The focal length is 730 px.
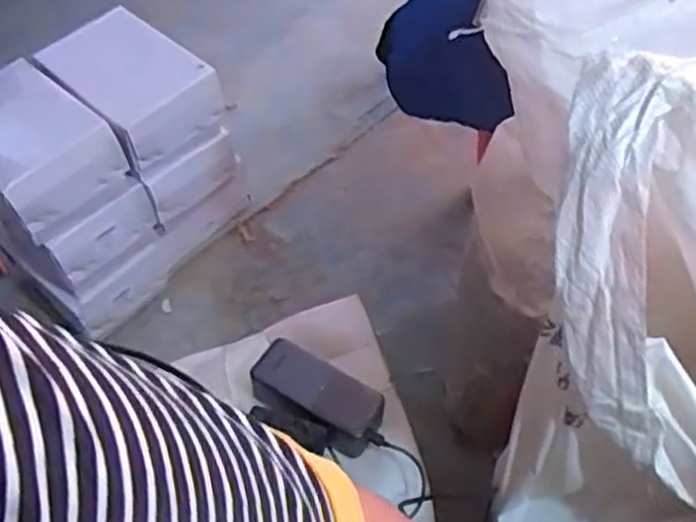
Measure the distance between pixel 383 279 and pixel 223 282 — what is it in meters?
0.232

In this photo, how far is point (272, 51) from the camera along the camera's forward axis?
1325 millimetres

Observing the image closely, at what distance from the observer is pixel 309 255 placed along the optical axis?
106.0cm

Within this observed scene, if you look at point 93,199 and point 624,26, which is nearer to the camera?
point 624,26

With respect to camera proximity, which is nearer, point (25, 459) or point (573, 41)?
point (25, 459)

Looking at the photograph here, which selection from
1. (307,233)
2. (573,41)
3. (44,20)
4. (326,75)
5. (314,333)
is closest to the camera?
(573,41)

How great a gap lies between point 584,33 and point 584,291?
195 mm

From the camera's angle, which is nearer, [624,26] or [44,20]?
[624,26]

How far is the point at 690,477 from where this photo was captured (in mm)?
481

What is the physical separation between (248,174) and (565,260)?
77.7 centimetres

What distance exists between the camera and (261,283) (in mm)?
1053

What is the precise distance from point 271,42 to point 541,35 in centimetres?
93.7

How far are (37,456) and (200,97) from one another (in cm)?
72.9

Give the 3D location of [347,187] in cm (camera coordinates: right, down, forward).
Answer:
(-0.1, -11.3, 112.2)

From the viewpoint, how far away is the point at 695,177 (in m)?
0.457

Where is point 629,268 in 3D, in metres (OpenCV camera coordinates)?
(0.156, 0.004, 0.397)

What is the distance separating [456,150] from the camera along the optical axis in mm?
1119

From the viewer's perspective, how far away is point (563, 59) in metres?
0.490

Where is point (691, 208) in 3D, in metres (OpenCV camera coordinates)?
(0.227, -0.035, 0.472)

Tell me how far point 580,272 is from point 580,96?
9.9cm

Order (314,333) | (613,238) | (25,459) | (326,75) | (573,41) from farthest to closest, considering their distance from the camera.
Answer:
(326,75), (314,333), (573,41), (613,238), (25,459)

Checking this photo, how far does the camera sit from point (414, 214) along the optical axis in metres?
1.071

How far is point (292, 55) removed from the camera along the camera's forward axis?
1320mm
